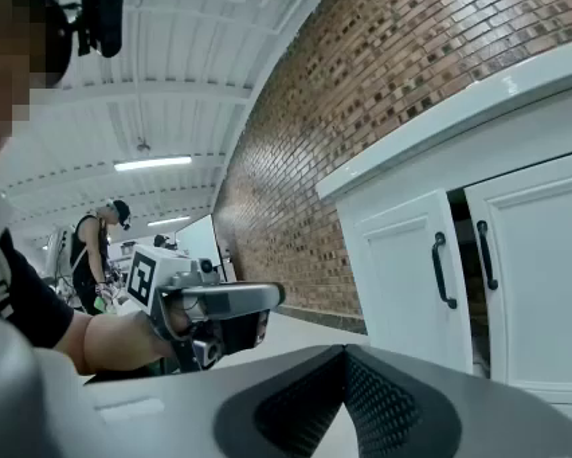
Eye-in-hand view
1. Please verify whether the lens is less than 30 inches from the ajar door @ column 402, row 269.
Yes
2. If I'm looking through this camera, how far away is the point at column 242, row 184? (in inches)
~116.3 inches
3. Of the point at column 437, row 341 and the point at column 471, row 227, which one is farther from the camera?
The point at column 437, row 341
4. Would you say the point at column 212, row 274 lies more than 6.9 inches from where the camera is?
Yes
5. Depth reading at the point at column 290, row 298? (in inches)
~84.1 inches
6. Which is the far one, the point at column 340, row 234 or the point at column 261, row 192?
The point at column 261, row 192
7. In the actual world, the point at column 212, row 274 is how far from the ajar door @ column 402, row 269? (in inches)
~14.9 inches
8. Measure the straight-line distance from the point at column 340, row 234 to the point at column 471, row 227. (in inches)
~39.5 inches
